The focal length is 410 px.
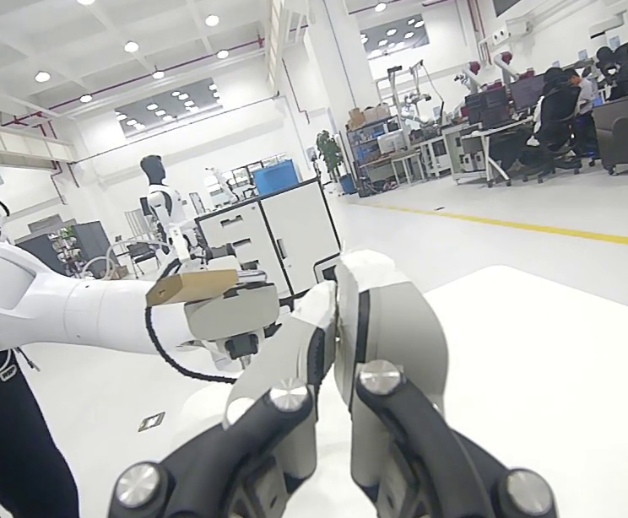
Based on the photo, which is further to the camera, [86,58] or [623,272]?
[86,58]

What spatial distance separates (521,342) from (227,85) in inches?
263.05

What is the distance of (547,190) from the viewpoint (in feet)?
13.564

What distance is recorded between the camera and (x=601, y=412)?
1.104ft

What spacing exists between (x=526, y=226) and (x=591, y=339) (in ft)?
10.298

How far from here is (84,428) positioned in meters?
2.255

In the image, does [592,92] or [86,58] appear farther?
[86,58]

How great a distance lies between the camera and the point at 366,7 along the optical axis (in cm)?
648.8

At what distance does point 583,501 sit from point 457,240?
3.299 metres

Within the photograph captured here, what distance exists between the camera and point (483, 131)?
5.261 metres

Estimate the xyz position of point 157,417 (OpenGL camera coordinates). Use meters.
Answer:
(-0.851, -0.856, -2.148)

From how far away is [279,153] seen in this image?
21.308 ft

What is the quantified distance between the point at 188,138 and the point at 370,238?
355.7cm

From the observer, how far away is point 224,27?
20.056 ft

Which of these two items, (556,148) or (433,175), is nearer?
(556,148)

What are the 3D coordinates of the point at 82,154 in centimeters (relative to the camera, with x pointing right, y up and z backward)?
(-357.8, 165.2, -619.6)

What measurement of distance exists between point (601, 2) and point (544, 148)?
8.556ft

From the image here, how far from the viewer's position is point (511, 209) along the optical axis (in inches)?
151.80

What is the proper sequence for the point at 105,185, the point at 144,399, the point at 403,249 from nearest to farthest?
the point at 144,399, the point at 403,249, the point at 105,185

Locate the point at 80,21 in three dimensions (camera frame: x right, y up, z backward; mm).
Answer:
(-2855, 2940, -4862)

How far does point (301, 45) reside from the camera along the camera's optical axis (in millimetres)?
6327

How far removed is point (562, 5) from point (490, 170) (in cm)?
292.6

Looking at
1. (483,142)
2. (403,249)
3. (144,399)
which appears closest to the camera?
(144,399)
